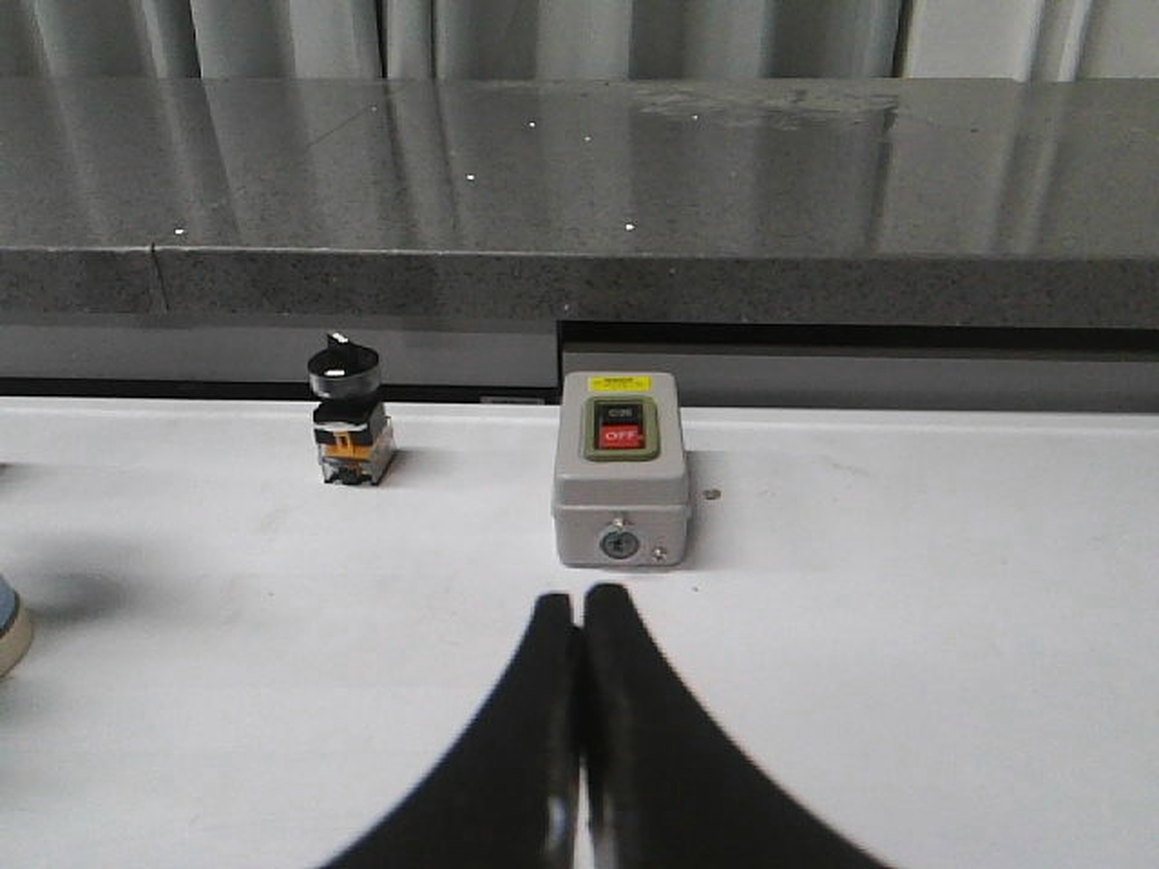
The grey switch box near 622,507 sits 37.7 centimetres from the camera.
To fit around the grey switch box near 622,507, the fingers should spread 5.6 centimetres.
